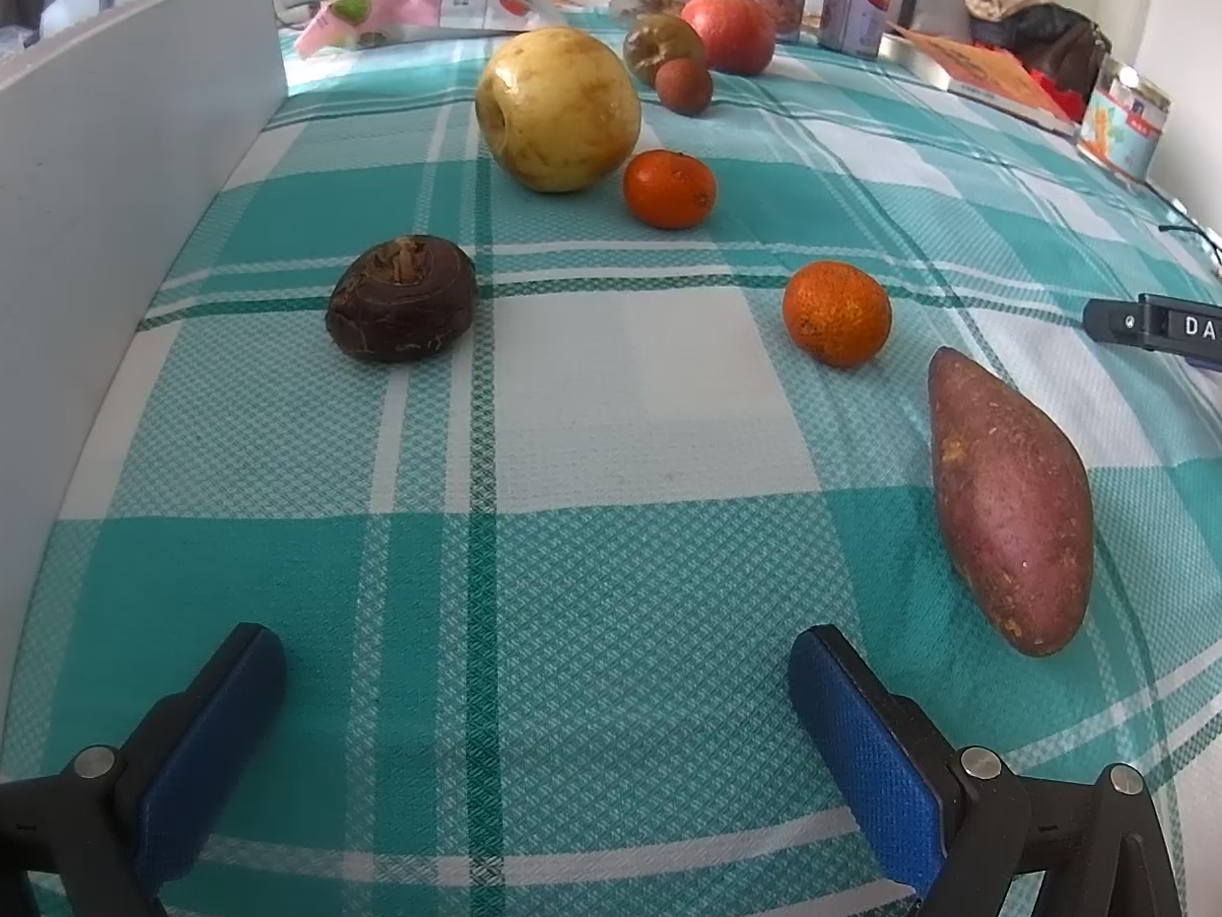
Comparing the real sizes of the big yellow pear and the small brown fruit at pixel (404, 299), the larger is the big yellow pear.
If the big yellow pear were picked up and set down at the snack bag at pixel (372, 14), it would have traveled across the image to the left.
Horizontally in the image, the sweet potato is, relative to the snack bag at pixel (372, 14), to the right.
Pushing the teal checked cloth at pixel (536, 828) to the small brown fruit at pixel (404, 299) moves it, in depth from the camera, farther
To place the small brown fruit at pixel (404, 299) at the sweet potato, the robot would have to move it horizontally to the right in the image.
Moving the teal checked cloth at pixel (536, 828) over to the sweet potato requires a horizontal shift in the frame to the right.
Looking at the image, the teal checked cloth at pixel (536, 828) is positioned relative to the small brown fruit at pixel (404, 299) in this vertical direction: down.
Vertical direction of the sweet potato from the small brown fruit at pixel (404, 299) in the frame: down
